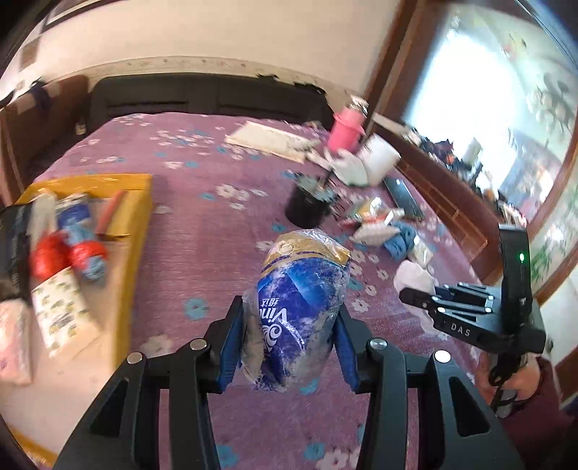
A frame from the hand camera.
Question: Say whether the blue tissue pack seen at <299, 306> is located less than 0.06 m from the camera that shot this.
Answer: no

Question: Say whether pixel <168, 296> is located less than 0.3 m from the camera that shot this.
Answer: yes

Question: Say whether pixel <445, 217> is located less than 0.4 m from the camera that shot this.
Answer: no

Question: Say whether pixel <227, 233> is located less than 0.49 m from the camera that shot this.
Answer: yes

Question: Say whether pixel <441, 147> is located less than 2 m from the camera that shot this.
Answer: yes

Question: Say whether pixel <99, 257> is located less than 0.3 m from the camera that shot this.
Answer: yes

